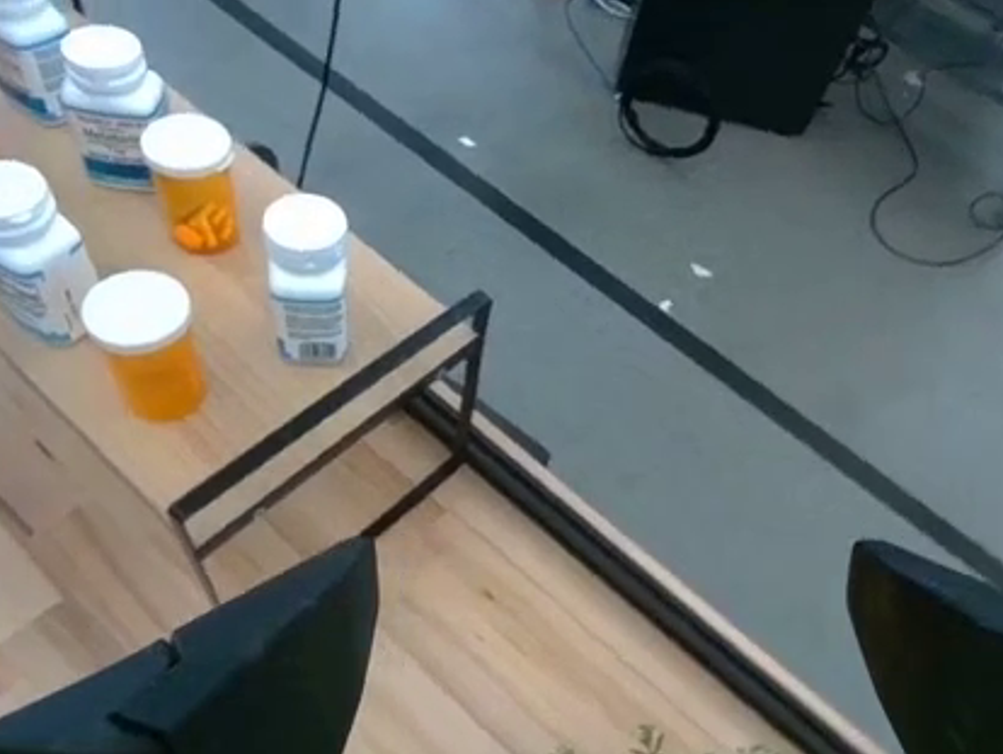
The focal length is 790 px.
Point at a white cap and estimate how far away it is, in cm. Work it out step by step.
Location: (136, 309)
Endpoints: (81, 311), (190, 311)
Size in pixels = 190 − 81 = 109 px
True size ≈ 4.6 cm
Distance from the camera = focal length × true size / size in pixels = 790 × 4.6 / 109 = 33.3 cm
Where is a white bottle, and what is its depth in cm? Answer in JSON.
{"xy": [18, 236], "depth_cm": 35.7}
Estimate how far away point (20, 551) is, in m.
0.494
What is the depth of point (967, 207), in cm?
243.8
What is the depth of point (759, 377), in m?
1.869
